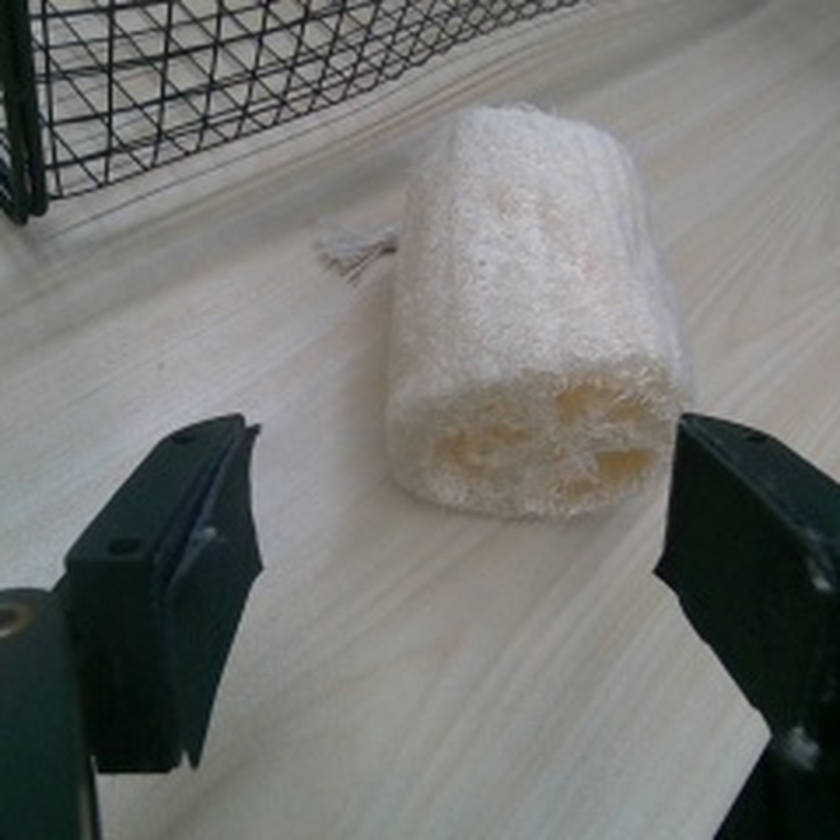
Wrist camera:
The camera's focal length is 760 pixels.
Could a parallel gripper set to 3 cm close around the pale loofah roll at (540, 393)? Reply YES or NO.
NO.

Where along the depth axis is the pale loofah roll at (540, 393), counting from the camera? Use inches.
5.5 in.

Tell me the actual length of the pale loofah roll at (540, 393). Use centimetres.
9.1 cm.

